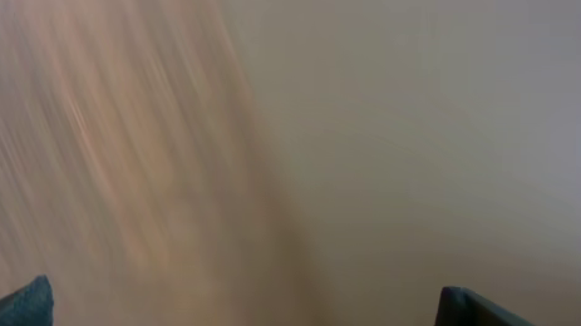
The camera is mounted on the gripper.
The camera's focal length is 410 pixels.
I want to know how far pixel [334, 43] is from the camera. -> 58.8 cm
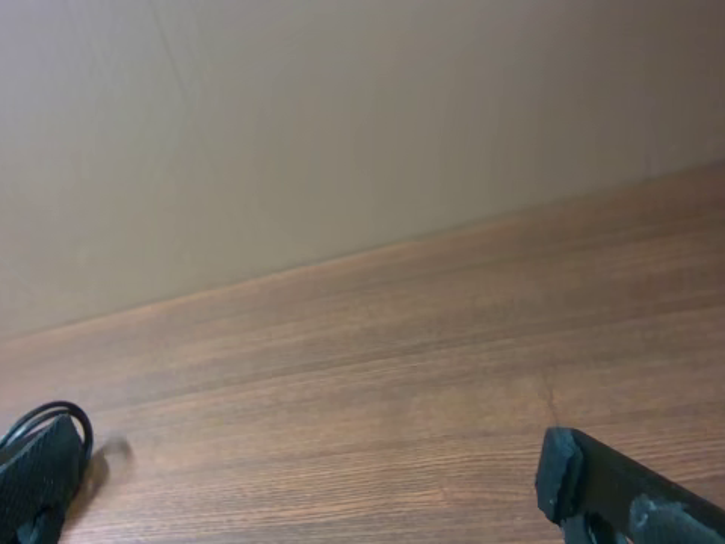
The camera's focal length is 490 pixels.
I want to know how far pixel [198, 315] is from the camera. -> 60.3 cm
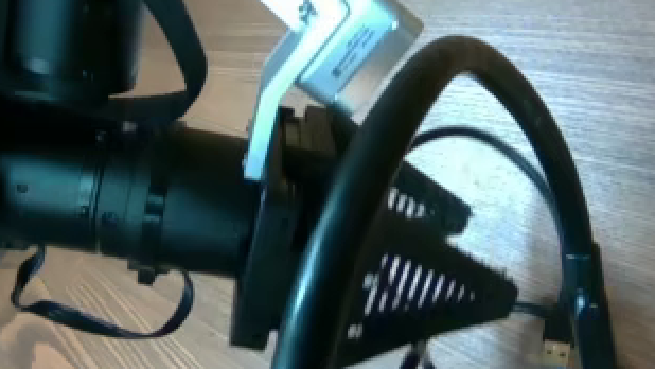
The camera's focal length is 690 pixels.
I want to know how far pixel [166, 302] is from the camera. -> 57.3 cm
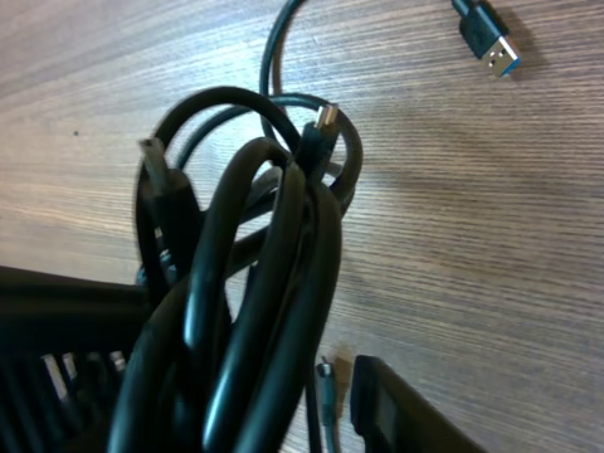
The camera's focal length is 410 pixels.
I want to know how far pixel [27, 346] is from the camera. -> 8.5 cm
